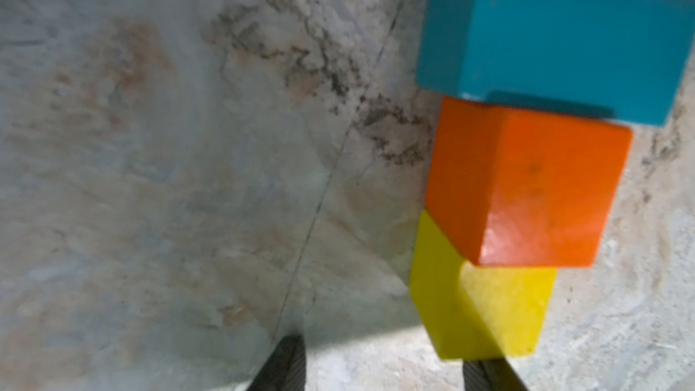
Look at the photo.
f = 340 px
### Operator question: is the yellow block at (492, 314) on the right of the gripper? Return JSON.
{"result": true}

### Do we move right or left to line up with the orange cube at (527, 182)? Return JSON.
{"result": "right"}

